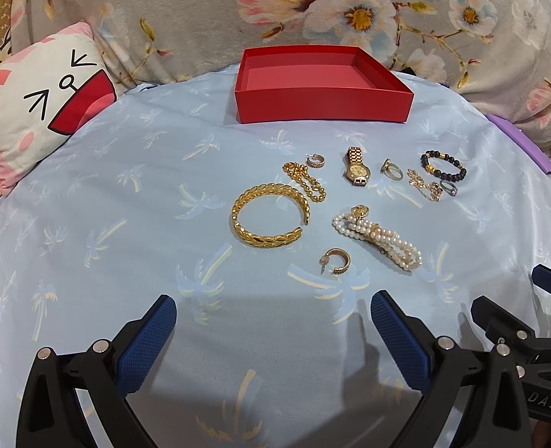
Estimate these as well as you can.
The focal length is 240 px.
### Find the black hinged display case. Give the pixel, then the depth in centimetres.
I can't see the black hinged display case here.

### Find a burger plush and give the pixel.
I can't find the burger plush in this picture.

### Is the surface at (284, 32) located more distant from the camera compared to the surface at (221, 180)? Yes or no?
yes

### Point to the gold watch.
(357, 166)

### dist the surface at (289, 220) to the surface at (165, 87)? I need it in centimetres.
about 44.4 cm

